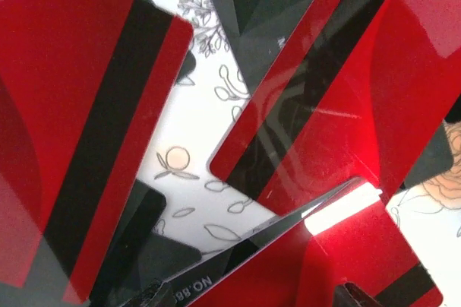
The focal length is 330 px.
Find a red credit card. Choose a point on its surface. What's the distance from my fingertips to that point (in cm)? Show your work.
Where the fingertips would meet: pixel (254, 300), depth ≈ 9.5 cm
Red credit card: pixel (364, 83), depth ≈ 9.8 cm
Ahead = object depth − fingertip depth = 9.8 − 9.5 = 0.3 cm
Right of the fingertips ≈ 3.3 cm
Down from the fingertips ≈ -6.4 cm
Straight-line distance = √(ahead² + right² + down²) = √(0.3² + 3.3² + (-6.4)²) = 7.2 cm
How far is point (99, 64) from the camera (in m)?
0.09
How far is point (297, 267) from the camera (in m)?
0.10
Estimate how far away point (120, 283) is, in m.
0.10
